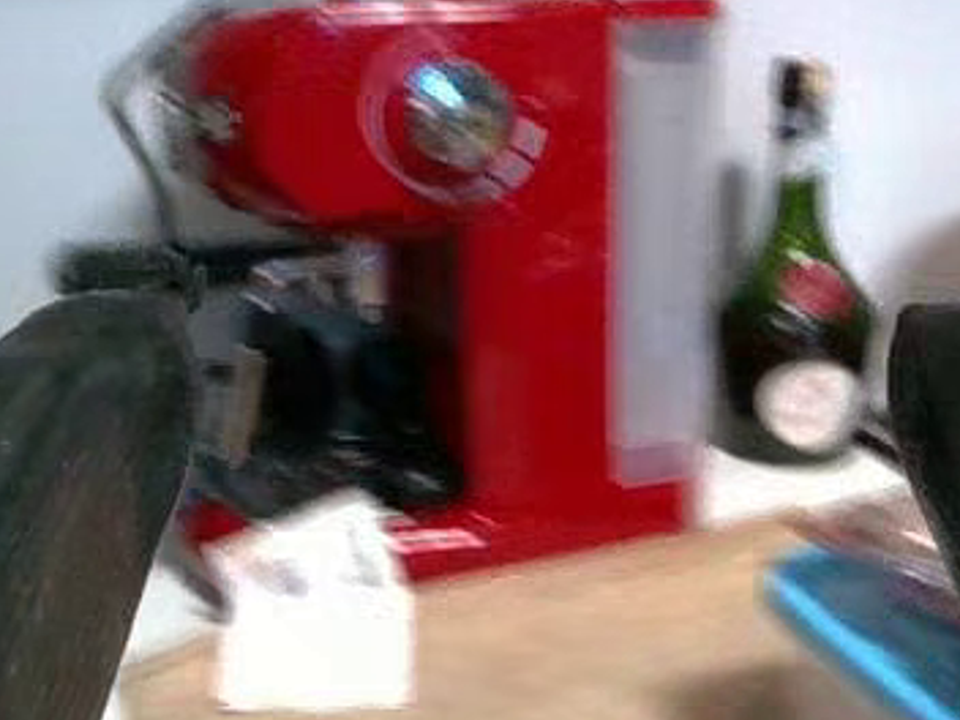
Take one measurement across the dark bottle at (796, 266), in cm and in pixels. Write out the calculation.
Actual size ≈ 23.7 cm
Endpoints: (796, 58), (796, 462)
Size in the image = 462 − 58 = 404 px
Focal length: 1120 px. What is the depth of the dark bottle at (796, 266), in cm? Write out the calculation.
Depth = focal length × actual size ÷ size in the image = 1120 × 23.7 ÷ 404 = 65.7 cm
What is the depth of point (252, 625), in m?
0.443
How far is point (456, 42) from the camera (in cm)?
47.7
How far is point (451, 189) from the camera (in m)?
0.489
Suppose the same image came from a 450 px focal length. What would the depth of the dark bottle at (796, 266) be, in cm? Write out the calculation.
Depth = focal length × actual size ÷ size in the image = 450 × 23.7 ÷ 404 = 26.4 cm
